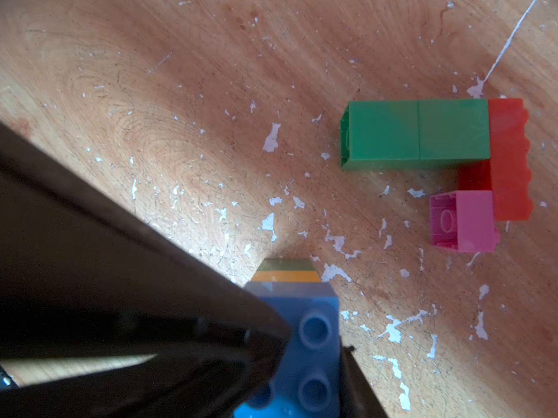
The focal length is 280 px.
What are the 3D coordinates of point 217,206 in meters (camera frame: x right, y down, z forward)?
(-0.041, -0.002, 0.187)

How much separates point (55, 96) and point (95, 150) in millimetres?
46

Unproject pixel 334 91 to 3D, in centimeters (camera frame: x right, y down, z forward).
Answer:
(3.8, -7.5, 18.8)

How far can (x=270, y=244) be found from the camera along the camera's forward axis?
0.185 meters

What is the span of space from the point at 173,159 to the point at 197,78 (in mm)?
54

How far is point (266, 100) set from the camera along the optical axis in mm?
189

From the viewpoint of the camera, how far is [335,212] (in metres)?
0.184

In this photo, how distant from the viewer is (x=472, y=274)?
0.589ft

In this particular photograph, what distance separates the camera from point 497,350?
0.177 m

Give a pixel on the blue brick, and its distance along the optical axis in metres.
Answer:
(299, 375), 0.080 metres

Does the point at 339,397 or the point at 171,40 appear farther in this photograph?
the point at 171,40

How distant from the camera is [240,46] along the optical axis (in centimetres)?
19.1

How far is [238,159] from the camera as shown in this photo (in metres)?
0.188

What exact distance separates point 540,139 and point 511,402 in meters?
0.165

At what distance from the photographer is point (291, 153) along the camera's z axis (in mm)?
187

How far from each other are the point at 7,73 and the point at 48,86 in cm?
3.0

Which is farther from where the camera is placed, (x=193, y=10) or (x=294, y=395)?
(x=193, y=10)
